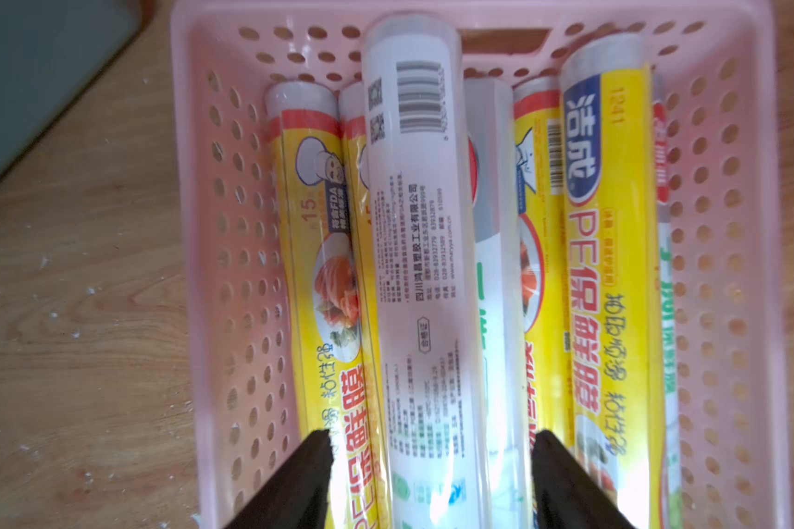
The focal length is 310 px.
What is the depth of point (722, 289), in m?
0.159
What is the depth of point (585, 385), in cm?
15.0
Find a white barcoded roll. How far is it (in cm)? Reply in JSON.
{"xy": [421, 241], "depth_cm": 12.6}
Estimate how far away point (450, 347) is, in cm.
12.7
